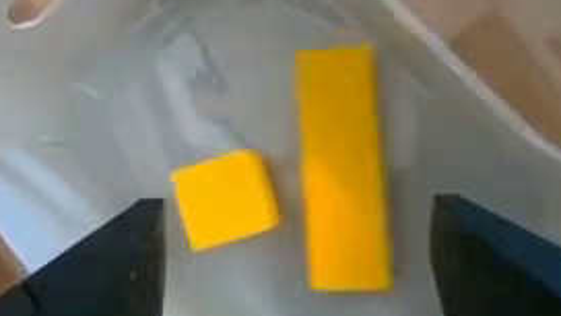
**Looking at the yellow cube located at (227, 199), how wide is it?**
About 3.6 cm.

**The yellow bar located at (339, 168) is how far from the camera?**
About 24.9 cm.

